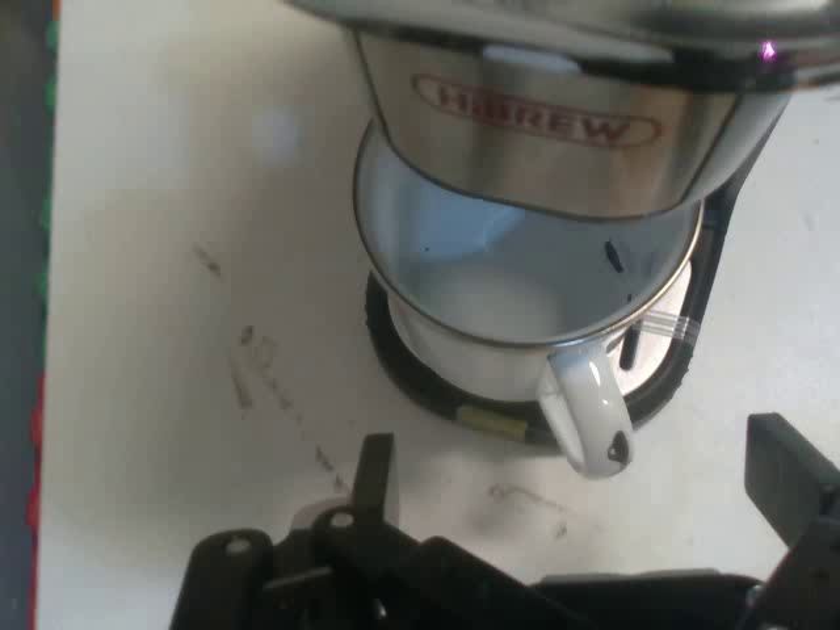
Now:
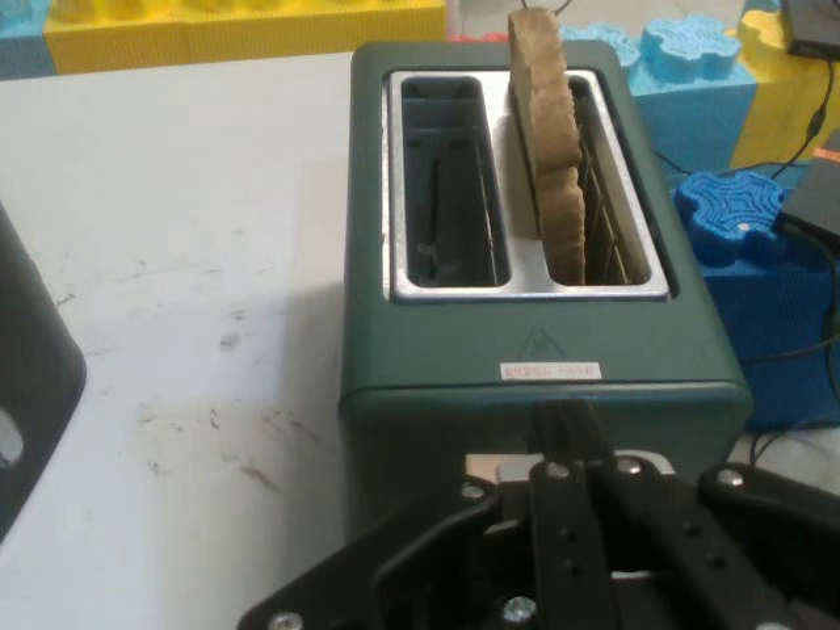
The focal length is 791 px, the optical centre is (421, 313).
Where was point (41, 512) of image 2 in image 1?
[746, 215]
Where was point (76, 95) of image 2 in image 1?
out of view
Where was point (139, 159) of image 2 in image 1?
out of view
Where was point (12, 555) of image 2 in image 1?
[732, 268]
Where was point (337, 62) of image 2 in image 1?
out of view
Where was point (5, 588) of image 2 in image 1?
[741, 308]
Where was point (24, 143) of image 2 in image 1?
out of view
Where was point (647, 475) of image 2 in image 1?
on the gripper
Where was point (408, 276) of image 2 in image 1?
out of view
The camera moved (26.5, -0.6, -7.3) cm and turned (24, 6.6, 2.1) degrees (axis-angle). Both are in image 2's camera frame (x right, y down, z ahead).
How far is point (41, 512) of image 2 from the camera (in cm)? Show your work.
Same point in image 1: (746, 215)
Lens distortion: small
Without the rotation = (746, 215) rotated by (-24, -6.6, -2.1) degrees = (654, 541)
Shift in x = 654 − 41 = 613 px
Pixels from centre = 654 − 421 = 233 px
Depth = (focal length × move right − pixels from centre × move ahead) ÷ shift = (791 × 26.5 − 233 × (-7.3)) ÷ 613 = (20961.5 − (-1700.9)) ÷ 613 = 22662.4 ÷ 613 = 37.0 cm
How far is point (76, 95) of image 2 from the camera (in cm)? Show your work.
Same point in image 1: out of view, so can't triangulate
Estimated depth ≈ 61.6 cm
